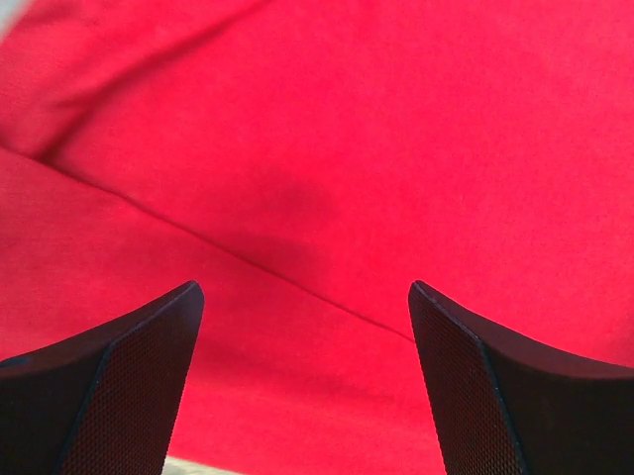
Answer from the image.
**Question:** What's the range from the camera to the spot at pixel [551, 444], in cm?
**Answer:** 6.1 cm

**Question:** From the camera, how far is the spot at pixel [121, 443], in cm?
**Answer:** 9.1 cm

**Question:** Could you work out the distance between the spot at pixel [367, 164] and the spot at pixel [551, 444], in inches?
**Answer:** 6.2 in

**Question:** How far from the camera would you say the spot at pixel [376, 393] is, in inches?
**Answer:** 8.8 in

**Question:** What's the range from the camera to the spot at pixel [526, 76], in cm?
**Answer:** 20.5 cm

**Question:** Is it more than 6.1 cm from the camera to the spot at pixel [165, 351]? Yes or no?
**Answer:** yes

